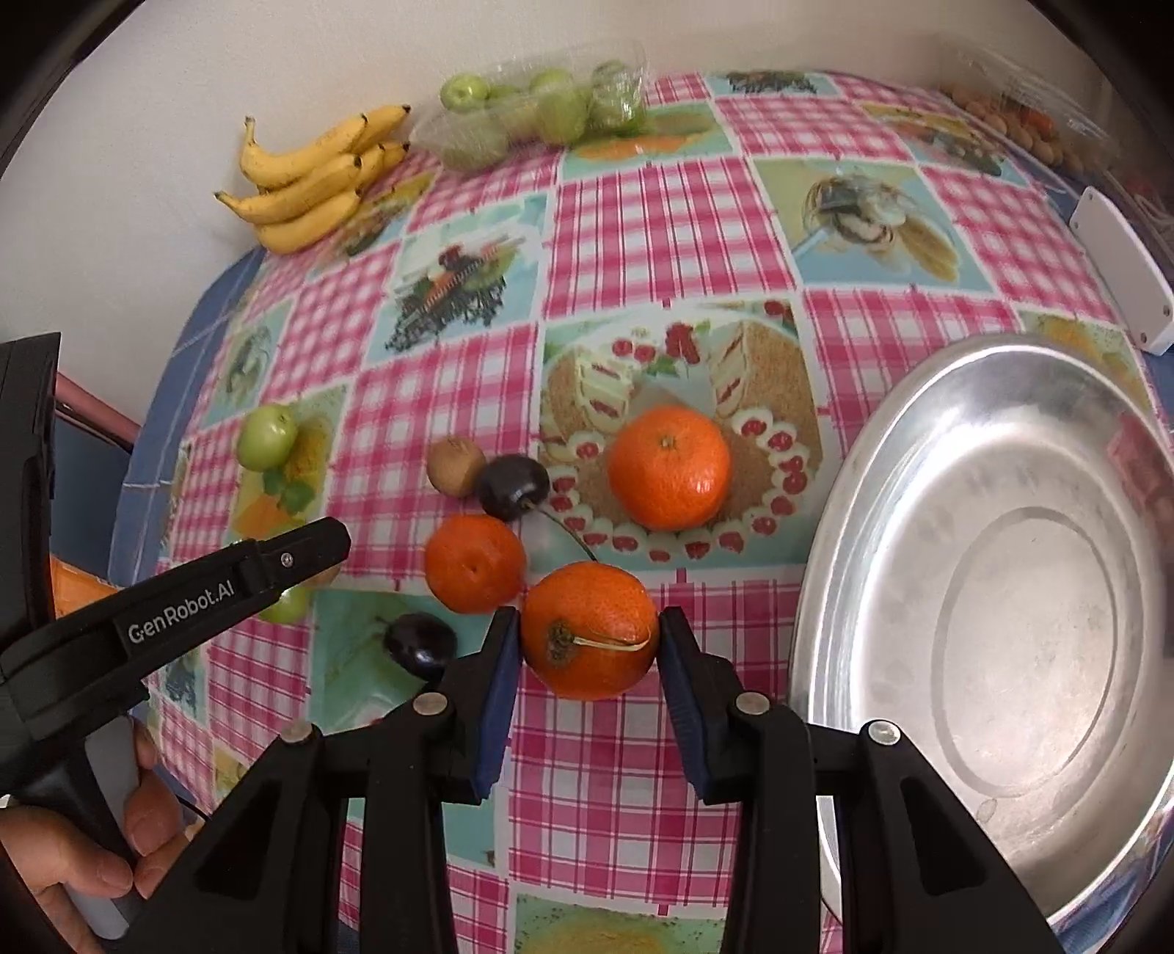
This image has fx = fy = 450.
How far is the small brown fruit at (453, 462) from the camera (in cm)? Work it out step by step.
True span ~ 2.4 cm
Edge pixels: (440, 491), (466, 437)
Apparent span = sqrt((466 - 440)**2 + (491 - 437)**2) = 60 px
Depth = focal length * true span / apparent span = 450 * 2.4 / 60 = 18.0 cm
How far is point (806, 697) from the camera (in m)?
0.098
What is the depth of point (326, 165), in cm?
27.9
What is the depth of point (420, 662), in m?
0.148
